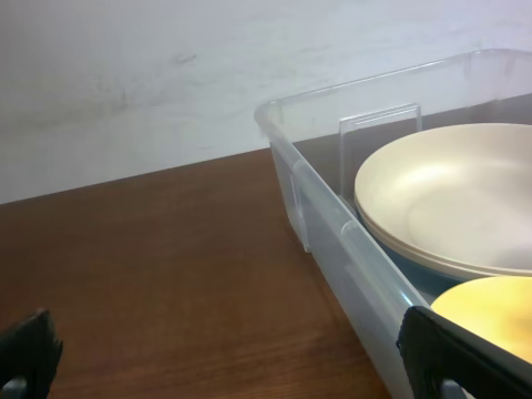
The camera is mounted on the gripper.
For alignment with the white bowl @ <471, 188>, the direction of travel is right.
Depth-wise, along the approach, the white bowl @ <471, 188> lies in front of the fingers by 25.1 cm.
